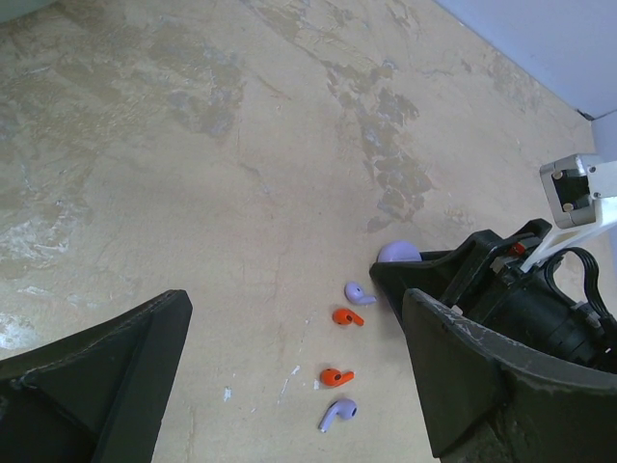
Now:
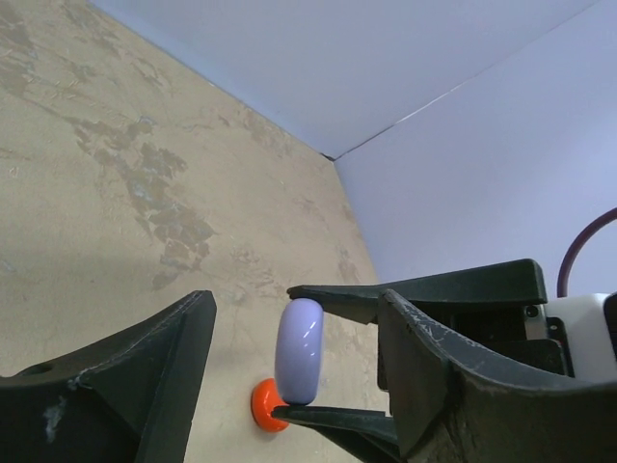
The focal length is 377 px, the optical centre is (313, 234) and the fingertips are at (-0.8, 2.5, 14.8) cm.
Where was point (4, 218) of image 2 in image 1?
[267, 148]
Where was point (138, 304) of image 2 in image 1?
[352, 241]
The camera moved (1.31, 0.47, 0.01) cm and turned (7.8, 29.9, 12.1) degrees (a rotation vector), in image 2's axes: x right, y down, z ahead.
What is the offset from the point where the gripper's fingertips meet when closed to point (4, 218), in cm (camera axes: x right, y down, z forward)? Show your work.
Match in image 1: (267, 148)
Lens distortion: small, but there's too little parallax to triangulate reliably
Estimated depth: about 24.7 cm
Right of the camera: about -20.6 cm
Down from the camera: about -1.1 cm
Offset = (right, down, depth) - fingertips = (-20.6, -1.1, 24.7) - (-0.8, 2.5, 14.8) = (-19.8, -3.6, 9.9) cm
Would closing now pinch that exact spot? no
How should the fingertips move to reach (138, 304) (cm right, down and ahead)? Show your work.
Match in image 1: (352, 241)
Lens distortion: small, but there's too little parallax to triangulate reliably
Estimated depth: about 30.4 cm
Right of the camera: about -14.3 cm
Down from the camera: about 5.7 cm
Offset = (right, down, depth) - fingertips = (-14.3, 5.7, 30.4) - (-0.8, 2.5, 14.8) = (-13.5, 3.2, 15.6) cm
Would closing now pinch that exact spot? no
